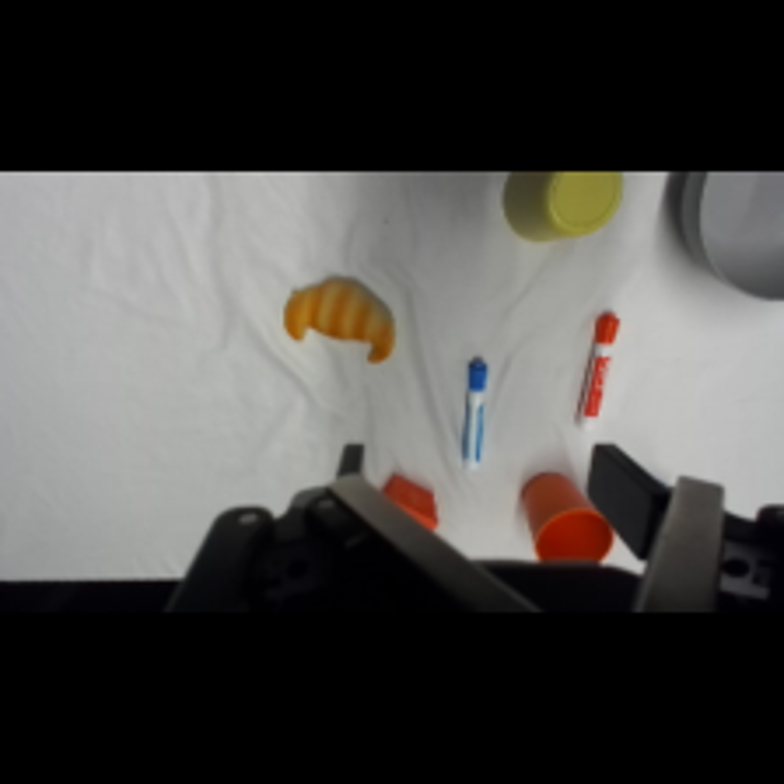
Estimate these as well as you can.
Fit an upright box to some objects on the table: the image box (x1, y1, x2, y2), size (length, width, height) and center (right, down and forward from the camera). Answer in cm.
- toy croissant: [284, 276, 396, 364]; [10.8, 7.1, 2.7]; [-4.5, -7.2, 41.2] cm

